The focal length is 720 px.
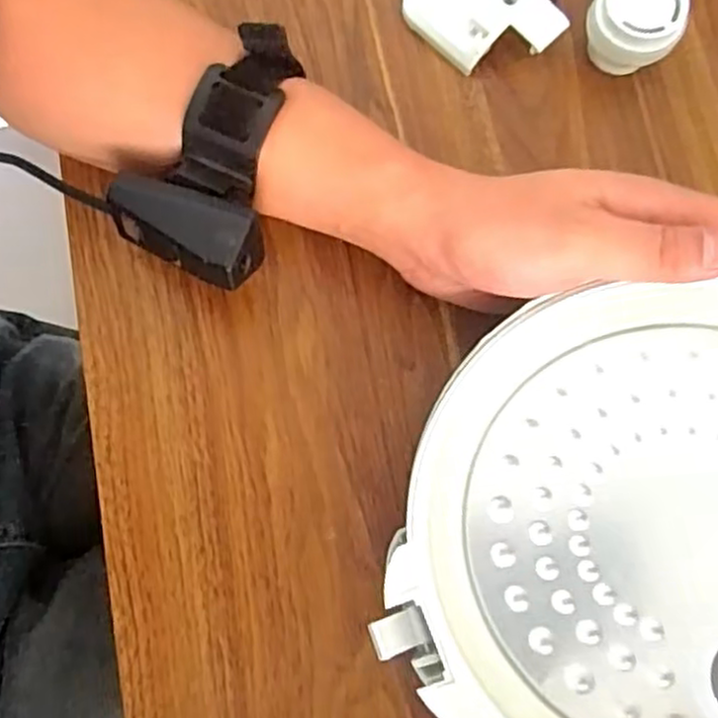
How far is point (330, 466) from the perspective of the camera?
1.082 ft

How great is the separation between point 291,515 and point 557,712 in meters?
0.13

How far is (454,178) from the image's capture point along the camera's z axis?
0.29 metres

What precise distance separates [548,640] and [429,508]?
0.07 metres

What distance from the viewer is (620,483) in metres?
0.29

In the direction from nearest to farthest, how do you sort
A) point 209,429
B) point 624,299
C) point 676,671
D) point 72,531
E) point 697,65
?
point 676,671 < point 624,299 < point 209,429 < point 697,65 < point 72,531

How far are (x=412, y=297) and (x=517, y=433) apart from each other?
87 millimetres

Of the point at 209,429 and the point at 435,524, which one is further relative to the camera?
the point at 209,429

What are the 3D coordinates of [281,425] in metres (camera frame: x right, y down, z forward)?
(-0.037, 0.031, 0.332)

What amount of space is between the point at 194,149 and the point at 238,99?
30 mm

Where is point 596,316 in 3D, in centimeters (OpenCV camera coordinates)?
(9.6, -1.7, 29.9)

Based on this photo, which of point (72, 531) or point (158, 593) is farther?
point (72, 531)

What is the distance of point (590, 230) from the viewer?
271mm

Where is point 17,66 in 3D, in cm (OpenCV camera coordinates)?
(-15.0, -12.8, 30.2)

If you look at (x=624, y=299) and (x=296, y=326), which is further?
(x=296, y=326)

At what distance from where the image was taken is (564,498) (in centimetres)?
29.1

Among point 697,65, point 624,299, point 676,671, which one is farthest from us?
point 697,65

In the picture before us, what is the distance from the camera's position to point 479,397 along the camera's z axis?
0.994 ft

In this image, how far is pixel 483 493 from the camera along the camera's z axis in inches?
11.76

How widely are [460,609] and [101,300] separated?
21.5 centimetres

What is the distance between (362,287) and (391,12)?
0.513 ft

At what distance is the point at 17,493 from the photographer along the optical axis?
40.6 cm

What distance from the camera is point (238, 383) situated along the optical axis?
0.34 m
